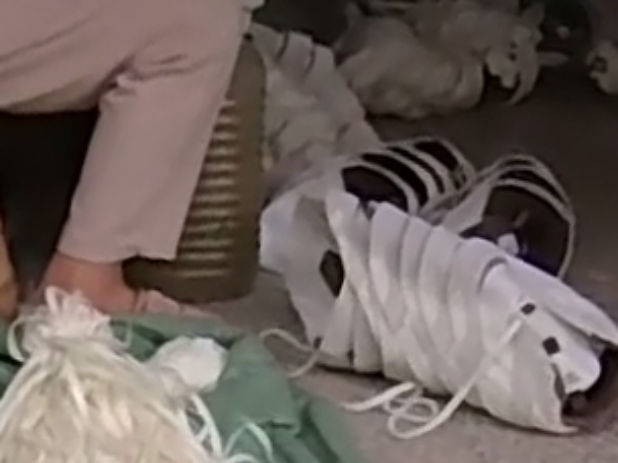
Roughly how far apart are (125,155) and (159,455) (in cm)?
41.3

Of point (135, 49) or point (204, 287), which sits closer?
point (135, 49)

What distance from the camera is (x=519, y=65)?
2395 mm

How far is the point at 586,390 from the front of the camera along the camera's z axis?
1339 mm

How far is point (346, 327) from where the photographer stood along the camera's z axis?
1.375m

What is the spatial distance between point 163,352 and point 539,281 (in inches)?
15.63

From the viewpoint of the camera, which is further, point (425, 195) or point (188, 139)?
point (425, 195)

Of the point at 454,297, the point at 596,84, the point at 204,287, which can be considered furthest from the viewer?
the point at 596,84

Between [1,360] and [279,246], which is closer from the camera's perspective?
[1,360]

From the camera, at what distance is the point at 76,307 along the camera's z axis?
1354 millimetres

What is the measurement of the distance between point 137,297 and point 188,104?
227 millimetres

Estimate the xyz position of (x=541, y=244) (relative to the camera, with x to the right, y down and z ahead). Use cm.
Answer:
(29.9, 1.7, 166.1)

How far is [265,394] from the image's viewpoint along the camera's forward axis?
132.1 centimetres

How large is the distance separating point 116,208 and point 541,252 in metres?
0.560

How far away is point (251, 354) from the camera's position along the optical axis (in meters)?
1.371

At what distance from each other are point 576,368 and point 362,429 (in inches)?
8.85

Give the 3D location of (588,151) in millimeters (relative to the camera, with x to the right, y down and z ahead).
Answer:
(473, -135, 2203)

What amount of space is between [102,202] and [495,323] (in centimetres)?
45.1

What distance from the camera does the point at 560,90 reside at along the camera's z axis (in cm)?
246.1

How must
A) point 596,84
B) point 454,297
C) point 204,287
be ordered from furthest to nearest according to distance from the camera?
point 596,84 > point 204,287 > point 454,297

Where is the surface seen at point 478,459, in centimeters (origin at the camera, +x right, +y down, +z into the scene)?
(16.9, 22.8, 127.3)

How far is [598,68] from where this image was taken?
2487mm

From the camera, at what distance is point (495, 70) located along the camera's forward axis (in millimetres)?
2372
